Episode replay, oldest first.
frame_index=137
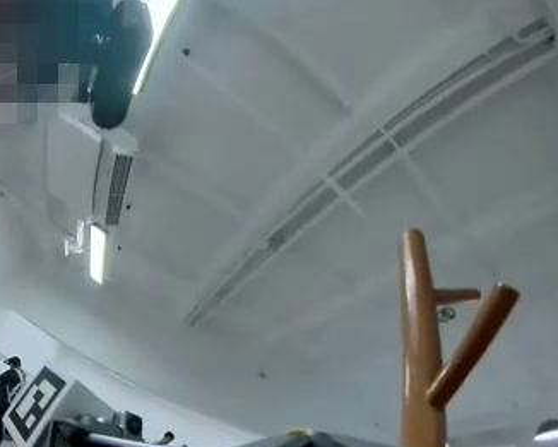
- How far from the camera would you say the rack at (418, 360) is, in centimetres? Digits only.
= 16
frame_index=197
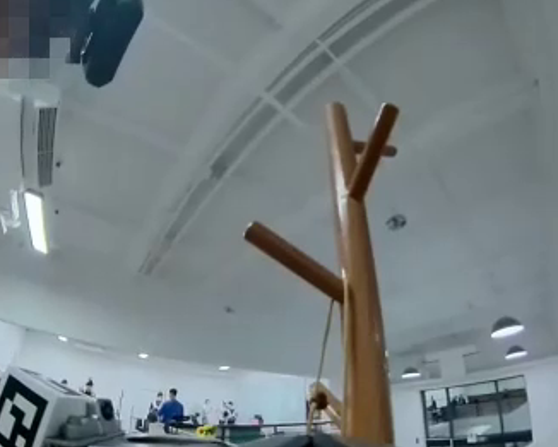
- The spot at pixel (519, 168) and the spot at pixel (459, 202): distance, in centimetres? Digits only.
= 84
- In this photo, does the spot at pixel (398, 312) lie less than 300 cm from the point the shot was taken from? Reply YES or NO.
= NO
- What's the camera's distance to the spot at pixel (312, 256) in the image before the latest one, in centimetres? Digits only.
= 289
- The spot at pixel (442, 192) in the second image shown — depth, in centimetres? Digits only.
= 283
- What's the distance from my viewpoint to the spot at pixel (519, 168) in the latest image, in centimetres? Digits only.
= 234
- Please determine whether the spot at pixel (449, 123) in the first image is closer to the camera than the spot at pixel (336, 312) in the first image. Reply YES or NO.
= YES
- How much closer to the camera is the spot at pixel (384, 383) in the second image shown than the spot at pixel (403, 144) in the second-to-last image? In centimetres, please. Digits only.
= 166
